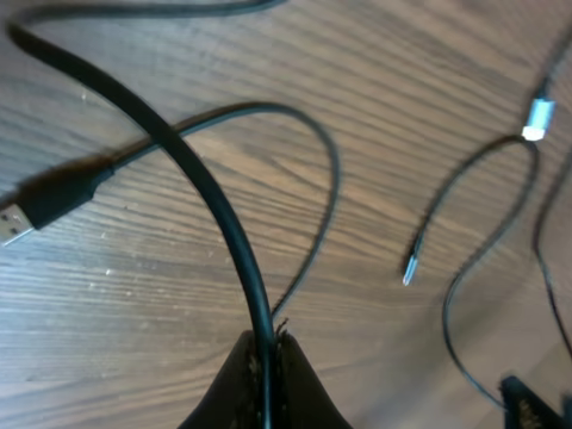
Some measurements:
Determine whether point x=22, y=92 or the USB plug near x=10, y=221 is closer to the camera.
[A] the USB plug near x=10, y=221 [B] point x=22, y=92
[B] point x=22, y=92
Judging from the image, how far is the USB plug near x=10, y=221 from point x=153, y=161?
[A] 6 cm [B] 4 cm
[A] 6 cm
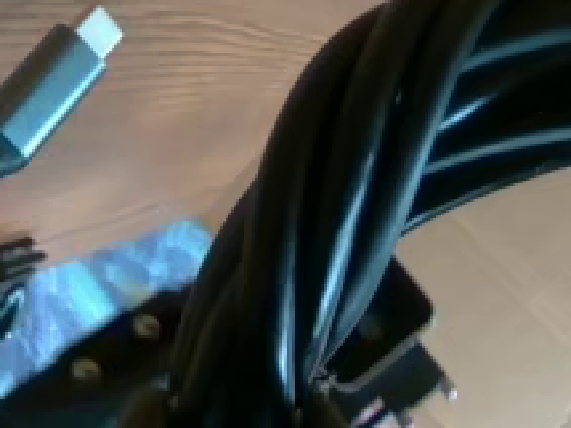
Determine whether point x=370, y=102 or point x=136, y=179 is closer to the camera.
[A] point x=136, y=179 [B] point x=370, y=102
[B] point x=370, y=102
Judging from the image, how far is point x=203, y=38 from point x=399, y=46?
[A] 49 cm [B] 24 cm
[A] 49 cm
